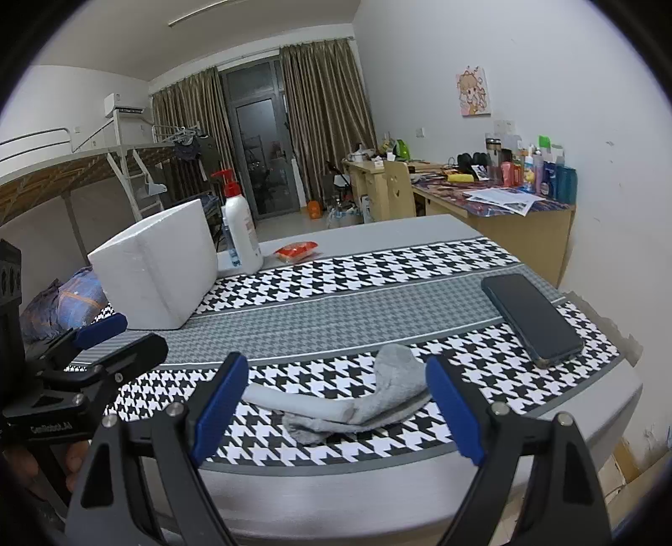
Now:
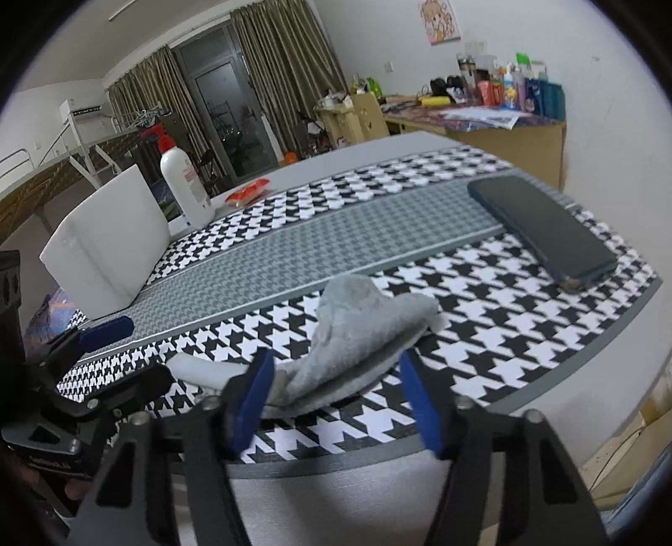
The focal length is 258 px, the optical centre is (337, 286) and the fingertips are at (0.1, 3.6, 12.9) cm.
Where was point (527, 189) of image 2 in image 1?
[526, 286]
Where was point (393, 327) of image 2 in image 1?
[427, 382]
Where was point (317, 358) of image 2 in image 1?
[383, 396]
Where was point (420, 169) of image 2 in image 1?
[445, 258]
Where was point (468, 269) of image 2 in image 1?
[473, 348]
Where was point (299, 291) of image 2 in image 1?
[354, 350]
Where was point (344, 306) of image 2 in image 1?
[395, 366]
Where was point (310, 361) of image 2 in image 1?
[378, 398]
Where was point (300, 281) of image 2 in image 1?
[355, 342]
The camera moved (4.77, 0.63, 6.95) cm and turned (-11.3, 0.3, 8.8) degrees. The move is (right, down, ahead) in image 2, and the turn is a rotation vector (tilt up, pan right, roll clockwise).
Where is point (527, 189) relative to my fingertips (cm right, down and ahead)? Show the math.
In image 1: (526, 286)
Lens distortion: too large to triangulate
Estimated depth ≈ 17.8 cm
Right of the camera ≈ 17.7 cm
Down from the camera ≈ -9.0 cm
From the fingertips = (right, down, depth) - fingertips = (17.7, -9.0, 17.8) - (0.1, 3.6, 12.9) = (17.6, -12.6, 4.9) cm
Between the fingers? no
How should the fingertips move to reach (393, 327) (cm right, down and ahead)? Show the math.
In image 1: (427, 382)
Lens distortion: too large to triangulate
Estimated depth ≈ 12.2 cm
Right of the camera ≈ 2.8 cm
Down from the camera ≈ 2.0 cm
From the fingertips = (right, down, depth) - fingertips = (2.8, 2.0, 12.2) - (0.1, 3.6, 12.9) = (2.7, -1.6, -0.7) cm
Between the fingers? maybe
